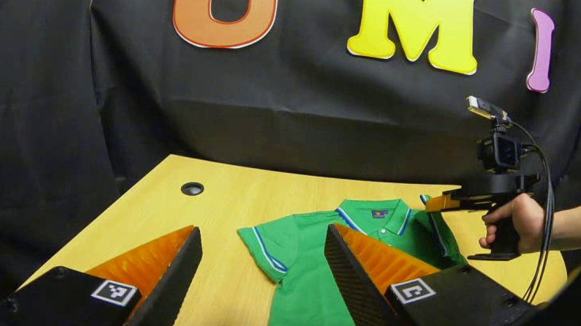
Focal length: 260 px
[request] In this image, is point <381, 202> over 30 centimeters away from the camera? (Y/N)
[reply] Y.
